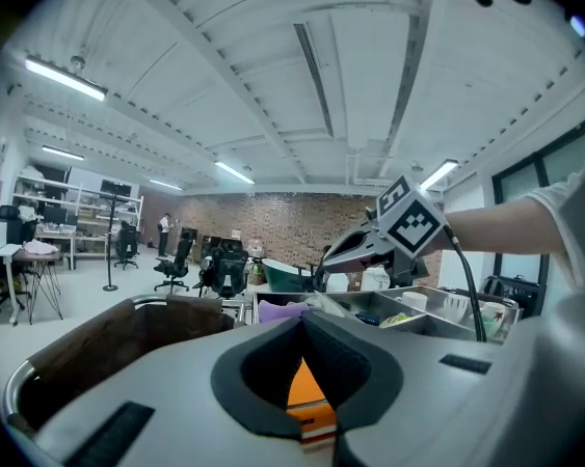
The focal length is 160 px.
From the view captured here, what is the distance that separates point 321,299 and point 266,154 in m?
3.224

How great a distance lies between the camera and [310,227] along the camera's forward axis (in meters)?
3.763

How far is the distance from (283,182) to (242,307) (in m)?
3.939

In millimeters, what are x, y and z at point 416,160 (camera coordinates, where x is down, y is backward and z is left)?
(-1368, -2259, -2245)

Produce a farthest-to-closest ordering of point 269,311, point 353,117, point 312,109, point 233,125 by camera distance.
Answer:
point 233,125, point 312,109, point 353,117, point 269,311

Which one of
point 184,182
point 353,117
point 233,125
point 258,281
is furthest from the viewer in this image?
point 184,182

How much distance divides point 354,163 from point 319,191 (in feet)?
4.390

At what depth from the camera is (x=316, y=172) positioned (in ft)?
11.965

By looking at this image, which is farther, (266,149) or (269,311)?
(266,149)

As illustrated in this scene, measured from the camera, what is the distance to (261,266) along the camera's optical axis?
12.095ft

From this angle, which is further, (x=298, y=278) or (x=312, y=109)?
(x=298, y=278)

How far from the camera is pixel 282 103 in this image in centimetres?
167.2

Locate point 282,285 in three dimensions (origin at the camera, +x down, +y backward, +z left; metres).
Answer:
(1.064, -3.074, 0.215)

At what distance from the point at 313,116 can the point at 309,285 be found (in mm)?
2569

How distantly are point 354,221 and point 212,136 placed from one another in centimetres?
339.4

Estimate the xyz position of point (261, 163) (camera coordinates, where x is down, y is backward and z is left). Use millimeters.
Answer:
(-1620, -3431, 724)

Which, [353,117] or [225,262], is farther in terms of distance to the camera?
[225,262]

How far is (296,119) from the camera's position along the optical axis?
1962 millimetres

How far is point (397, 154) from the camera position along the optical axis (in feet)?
7.403

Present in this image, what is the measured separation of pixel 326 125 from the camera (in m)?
1.627

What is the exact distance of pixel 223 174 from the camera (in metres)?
4.120

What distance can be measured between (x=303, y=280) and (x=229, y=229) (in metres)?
2.952

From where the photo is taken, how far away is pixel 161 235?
4333mm
